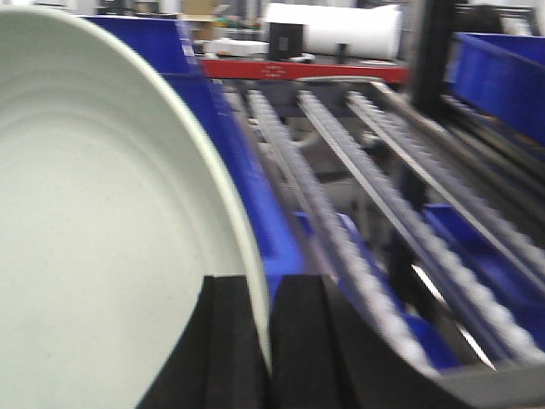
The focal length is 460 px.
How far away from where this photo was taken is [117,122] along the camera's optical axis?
0.163m

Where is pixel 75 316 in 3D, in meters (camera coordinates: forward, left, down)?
(0.177, 0.075, 0.042)

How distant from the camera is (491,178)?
88.4 centimetres

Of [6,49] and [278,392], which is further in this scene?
[6,49]

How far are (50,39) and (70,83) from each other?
0.016m

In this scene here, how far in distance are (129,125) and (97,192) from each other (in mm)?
30

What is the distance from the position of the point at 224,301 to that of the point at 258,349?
1.6 cm

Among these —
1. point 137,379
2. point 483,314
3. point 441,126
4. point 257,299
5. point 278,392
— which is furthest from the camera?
point 441,126

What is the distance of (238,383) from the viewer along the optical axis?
3.15 inches

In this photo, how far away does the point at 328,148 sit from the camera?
107.3 cm

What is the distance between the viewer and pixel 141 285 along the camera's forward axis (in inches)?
6.50

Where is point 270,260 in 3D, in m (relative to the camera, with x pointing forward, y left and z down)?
(0.313, 0.001, 0.038)

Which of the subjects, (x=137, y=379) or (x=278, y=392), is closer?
(x=278, y=392)

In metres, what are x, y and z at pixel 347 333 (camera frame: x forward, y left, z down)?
(0.089, -0.014, 0.024)

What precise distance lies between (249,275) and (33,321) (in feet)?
0.392

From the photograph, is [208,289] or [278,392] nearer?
[278,392]

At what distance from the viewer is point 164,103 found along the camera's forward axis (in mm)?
137

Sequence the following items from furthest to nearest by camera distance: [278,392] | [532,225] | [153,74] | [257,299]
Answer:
[532,225] > [153,74] > [257,299] > [278,392]

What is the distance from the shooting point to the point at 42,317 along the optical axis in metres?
0.182

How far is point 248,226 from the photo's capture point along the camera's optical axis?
0.115 meters

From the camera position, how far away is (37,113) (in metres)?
0.178

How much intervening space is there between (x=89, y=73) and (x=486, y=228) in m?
0.743
